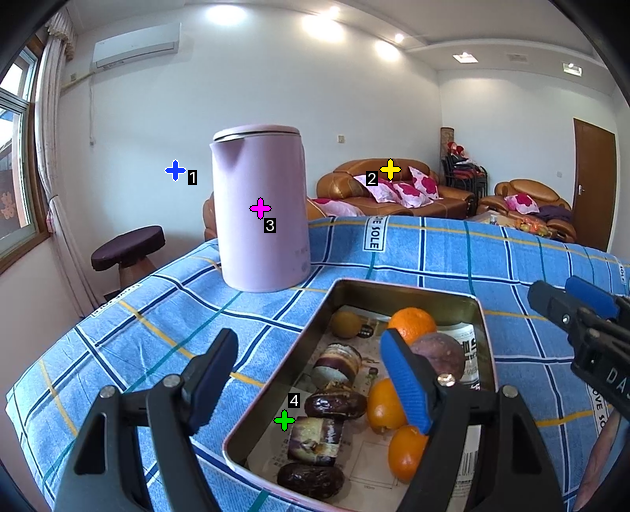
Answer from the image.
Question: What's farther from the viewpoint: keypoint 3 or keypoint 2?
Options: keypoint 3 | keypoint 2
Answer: keypoint 2

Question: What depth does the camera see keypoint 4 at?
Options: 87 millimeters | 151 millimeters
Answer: 151 millimeters

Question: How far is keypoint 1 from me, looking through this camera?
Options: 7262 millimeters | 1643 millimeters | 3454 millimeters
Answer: 1643 millimeters

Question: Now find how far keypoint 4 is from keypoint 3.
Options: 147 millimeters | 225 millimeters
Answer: 225 millimeters

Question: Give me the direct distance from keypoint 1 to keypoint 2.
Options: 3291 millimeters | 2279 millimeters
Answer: 2279 millimeters

